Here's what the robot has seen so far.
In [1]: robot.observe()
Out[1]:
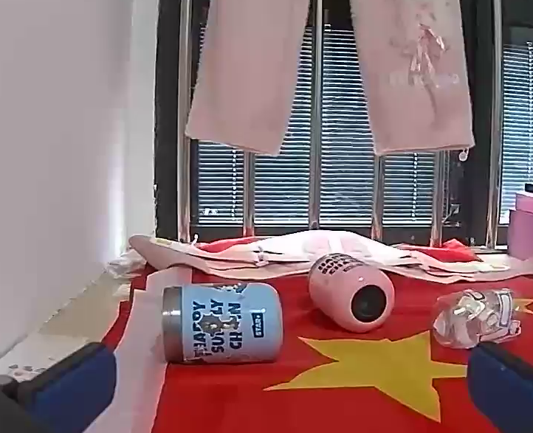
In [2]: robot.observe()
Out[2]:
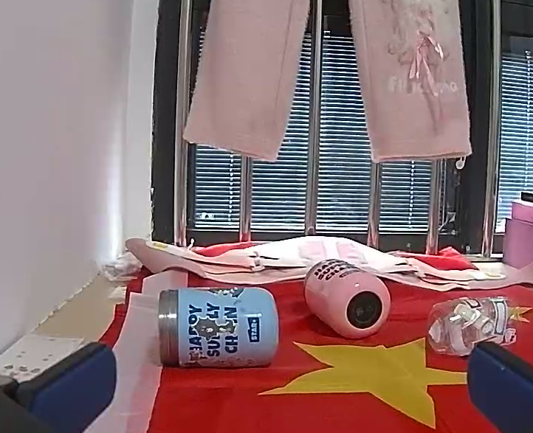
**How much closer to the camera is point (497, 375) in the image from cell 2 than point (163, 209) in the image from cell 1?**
39.7 inches

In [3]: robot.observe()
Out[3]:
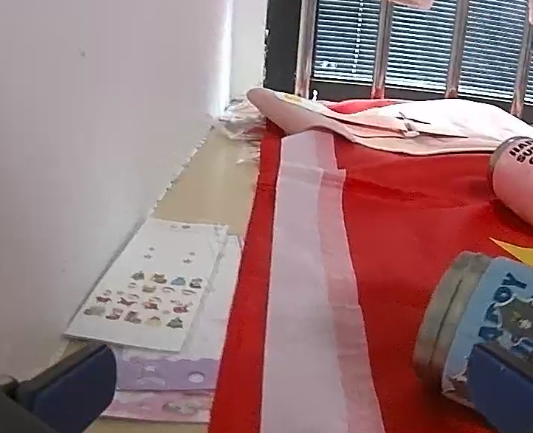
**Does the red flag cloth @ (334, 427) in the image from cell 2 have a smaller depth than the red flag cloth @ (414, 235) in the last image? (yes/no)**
yes

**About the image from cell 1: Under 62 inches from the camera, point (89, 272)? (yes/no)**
yes

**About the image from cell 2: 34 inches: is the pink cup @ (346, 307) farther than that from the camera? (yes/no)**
no

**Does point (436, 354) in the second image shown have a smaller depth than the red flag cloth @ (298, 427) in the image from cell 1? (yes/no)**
no

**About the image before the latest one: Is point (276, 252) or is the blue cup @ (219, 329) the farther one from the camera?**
point (276, 252)

